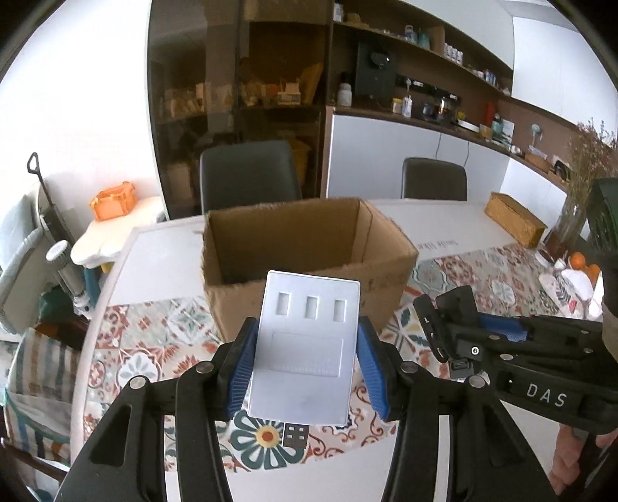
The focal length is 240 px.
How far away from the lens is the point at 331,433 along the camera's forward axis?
0.229 metres

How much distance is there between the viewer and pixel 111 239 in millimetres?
923

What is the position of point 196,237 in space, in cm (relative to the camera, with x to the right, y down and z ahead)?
(-26.3, -6.0, 52.5)

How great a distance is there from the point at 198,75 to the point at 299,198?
78.7cm

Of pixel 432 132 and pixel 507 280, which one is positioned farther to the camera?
pixel 432 132

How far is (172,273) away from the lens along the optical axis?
1.399 ft

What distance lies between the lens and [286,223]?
34.3 cm

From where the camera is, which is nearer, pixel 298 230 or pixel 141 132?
pixel 298 230

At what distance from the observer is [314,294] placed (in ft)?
0.380

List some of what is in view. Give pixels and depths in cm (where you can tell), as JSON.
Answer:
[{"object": "open cardboard box", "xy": [290, 239], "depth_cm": 36.3}, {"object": "orange container", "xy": [114, 201], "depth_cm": 102.6}, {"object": "flat white USB hub", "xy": [305, 348], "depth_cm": 10.5}, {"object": "wicker box", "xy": [513, 220]}]

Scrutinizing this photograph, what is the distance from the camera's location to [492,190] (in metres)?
1.399

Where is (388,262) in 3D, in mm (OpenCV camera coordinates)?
(86, 0, 238)

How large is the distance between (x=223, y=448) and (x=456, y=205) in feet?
3.211

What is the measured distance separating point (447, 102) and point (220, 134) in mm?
1423

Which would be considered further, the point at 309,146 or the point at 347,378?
the point at 309,146

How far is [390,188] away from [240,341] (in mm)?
1295

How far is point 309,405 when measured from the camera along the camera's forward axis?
0.309 ft

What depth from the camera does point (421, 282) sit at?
435 mm
